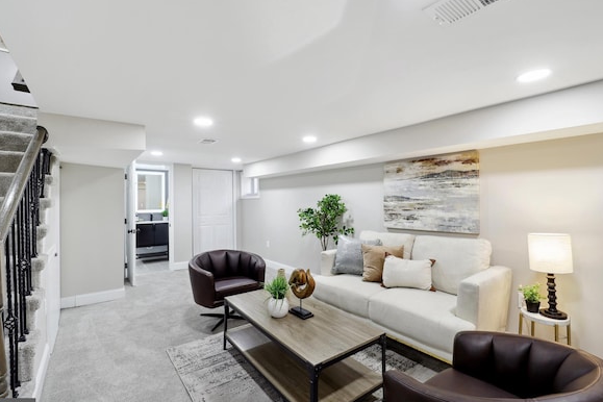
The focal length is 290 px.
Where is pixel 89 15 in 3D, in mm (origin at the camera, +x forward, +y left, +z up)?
(1257, 945, 827)

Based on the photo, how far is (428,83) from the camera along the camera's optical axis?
2.06 m

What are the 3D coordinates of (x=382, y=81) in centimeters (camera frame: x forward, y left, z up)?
(202, -57, 84)

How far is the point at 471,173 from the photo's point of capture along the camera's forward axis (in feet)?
9.89

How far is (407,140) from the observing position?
10.4 feet

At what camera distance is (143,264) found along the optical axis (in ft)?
21.2

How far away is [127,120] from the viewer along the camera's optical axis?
9.32 ft

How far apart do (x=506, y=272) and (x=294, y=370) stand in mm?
2071

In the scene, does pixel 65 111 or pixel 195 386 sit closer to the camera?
pixel 195 386

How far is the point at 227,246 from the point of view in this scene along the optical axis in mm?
6833

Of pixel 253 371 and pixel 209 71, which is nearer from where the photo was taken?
pixel 209 71

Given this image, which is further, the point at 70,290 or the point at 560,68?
the point at 70,290

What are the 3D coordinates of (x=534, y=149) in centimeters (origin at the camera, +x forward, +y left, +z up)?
(263, -210, 47)

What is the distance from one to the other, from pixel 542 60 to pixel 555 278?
1.87 metres

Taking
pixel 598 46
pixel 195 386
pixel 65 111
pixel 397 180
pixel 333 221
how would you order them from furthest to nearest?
pixel 333 221, pixel 397 180, pixel 65 111, pixel 195 386, pixel 598 46

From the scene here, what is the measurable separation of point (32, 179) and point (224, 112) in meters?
1.55

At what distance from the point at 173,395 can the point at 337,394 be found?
3.89 ft

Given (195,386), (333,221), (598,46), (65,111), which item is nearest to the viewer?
(598,46)

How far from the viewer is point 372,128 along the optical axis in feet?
10.7

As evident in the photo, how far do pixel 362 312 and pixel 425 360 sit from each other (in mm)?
641

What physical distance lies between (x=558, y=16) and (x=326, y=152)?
2.99 metres

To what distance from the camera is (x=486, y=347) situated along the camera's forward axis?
166 centimetres

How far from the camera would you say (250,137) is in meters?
3.70
